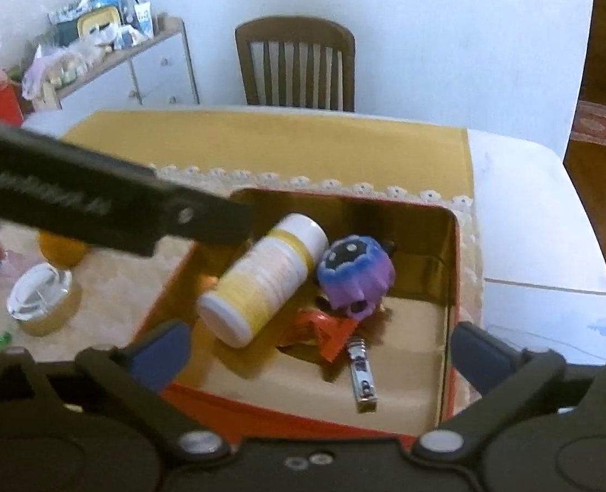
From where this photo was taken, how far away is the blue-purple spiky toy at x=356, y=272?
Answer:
By my estimate, the blue-purple spiky toy at x=356, y=272 is 264 mm from the camera.
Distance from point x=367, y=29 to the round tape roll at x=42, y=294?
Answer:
The distance of the round tape roll at x=42, y=294 from point x=367, y=29 is about 1091 mm.
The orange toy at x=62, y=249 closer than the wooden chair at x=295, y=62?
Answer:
yep
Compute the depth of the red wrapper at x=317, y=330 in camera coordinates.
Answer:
The red wrapper at x=317, y=330 sits 262 mm from the camera.
